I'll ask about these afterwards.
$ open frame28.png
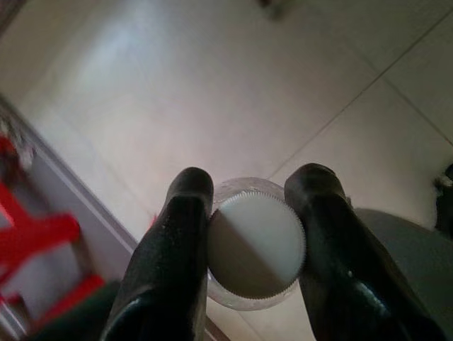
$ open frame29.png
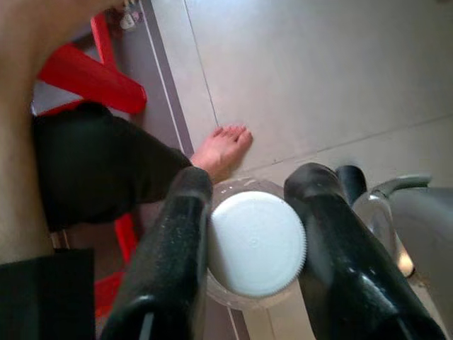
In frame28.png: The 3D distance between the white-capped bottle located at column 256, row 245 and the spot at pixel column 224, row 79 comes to 56.6 cm.
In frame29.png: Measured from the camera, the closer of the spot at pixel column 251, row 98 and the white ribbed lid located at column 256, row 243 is the white ribbed lid located at column 256, row 243.
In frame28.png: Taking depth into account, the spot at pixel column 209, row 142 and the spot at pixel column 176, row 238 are 56.9 cm apart.
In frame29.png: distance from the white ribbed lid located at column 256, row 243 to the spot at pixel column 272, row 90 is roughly 61.8 cm
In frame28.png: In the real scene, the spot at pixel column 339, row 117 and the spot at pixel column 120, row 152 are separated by 50.1 cm, point to point.
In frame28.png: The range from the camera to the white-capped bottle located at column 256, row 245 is 7.2 cm.
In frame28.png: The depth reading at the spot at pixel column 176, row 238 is 6.0 cm.
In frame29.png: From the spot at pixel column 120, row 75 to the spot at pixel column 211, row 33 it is 24.0 cm.
